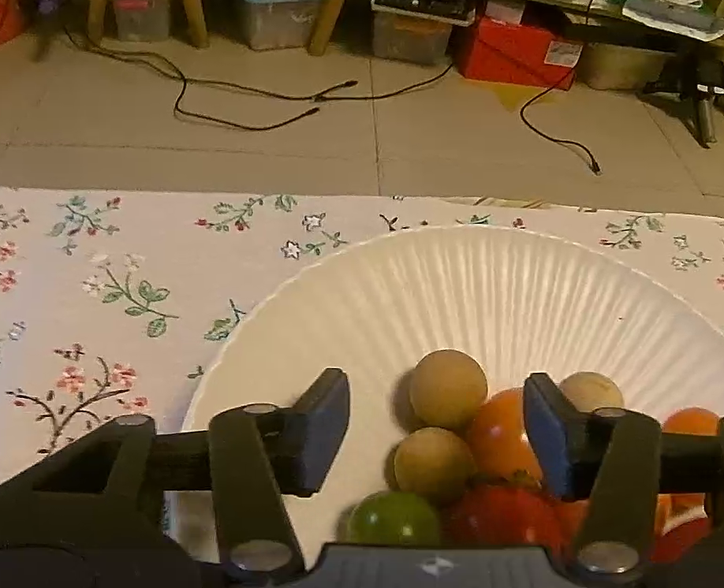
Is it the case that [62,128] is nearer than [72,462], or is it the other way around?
[72,462]

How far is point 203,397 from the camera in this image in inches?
6.28

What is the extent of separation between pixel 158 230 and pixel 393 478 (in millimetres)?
150

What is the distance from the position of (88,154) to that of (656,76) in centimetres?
109.2

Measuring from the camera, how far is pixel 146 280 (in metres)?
0.236

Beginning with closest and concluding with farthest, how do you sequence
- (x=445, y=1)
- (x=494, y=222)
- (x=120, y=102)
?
(x=494, y=222), (x=120, y=102), (x=445, y=1)

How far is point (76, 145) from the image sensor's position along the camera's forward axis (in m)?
0.797

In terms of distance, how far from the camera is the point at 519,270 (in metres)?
0.217

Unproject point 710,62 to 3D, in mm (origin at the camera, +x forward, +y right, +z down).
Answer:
(969, 696, -465)

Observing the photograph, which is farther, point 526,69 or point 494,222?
point 526,69

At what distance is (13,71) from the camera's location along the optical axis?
0.912m

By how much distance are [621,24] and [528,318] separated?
39.55 inches

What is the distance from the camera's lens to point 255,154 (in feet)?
2.711

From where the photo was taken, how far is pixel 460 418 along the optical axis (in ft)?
0.596

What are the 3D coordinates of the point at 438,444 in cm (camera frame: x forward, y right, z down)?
(17.2, 2.2, 4.6)

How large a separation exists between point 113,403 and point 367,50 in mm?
997

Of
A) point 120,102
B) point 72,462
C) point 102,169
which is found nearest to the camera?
point 72,462

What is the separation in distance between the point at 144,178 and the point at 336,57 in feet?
1.509

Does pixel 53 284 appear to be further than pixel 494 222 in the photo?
No

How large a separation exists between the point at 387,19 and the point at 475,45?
16.7 centimetres

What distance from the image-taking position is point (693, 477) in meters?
0.084

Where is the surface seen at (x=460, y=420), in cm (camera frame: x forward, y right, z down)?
(18.2, 3.0, 4.0)

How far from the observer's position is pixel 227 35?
1027 millimetres
